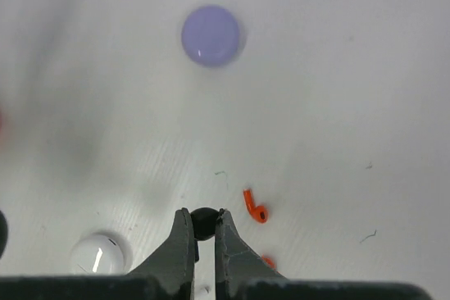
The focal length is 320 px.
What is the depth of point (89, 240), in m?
0.283
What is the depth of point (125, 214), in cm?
29.3
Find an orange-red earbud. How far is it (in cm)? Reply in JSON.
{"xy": [257, 211], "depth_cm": 26.6}
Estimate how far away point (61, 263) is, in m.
0.302
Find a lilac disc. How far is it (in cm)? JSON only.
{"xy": [210, 29], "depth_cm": 26.0}
